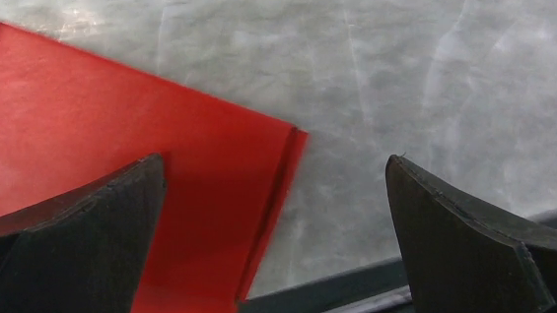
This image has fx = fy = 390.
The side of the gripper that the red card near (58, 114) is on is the left.
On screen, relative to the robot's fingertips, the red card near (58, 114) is higher.
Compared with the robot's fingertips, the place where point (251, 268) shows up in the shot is lower.
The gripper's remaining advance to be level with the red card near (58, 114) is 1.0 cm.
